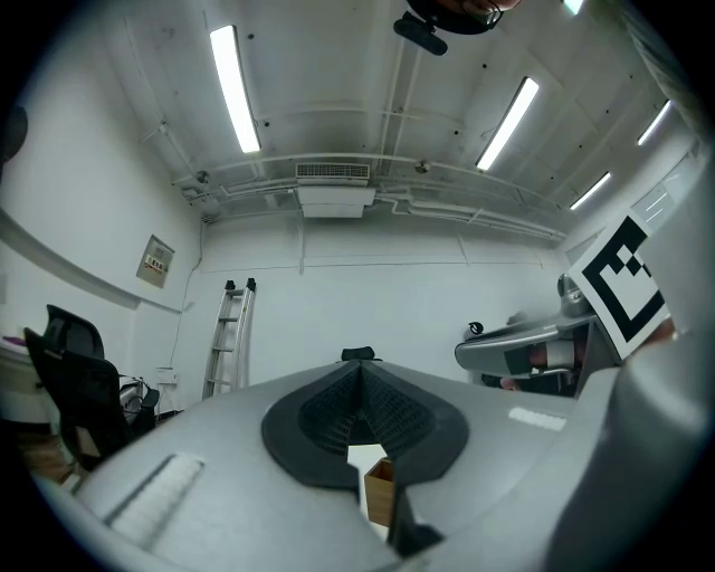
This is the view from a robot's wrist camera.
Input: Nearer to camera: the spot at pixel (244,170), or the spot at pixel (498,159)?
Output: spot at pixel (244,170)
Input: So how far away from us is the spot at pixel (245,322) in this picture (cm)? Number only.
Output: 668
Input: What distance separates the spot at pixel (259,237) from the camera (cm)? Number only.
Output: 871
